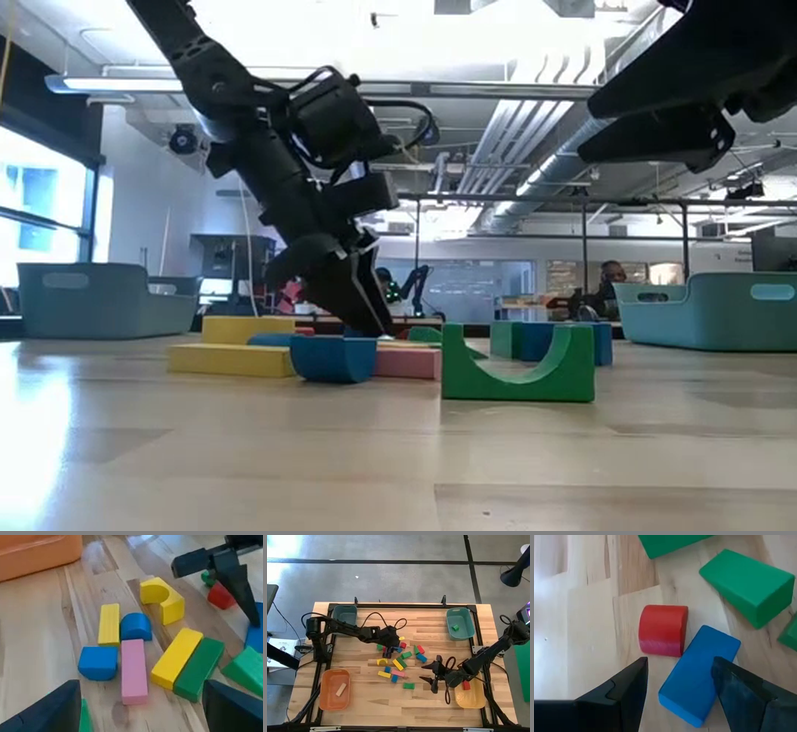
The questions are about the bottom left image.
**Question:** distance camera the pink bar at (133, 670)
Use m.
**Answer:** 0.273m or so.

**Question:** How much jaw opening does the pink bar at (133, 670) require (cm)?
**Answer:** The pink bar at (133, 670): about 2.5cm.

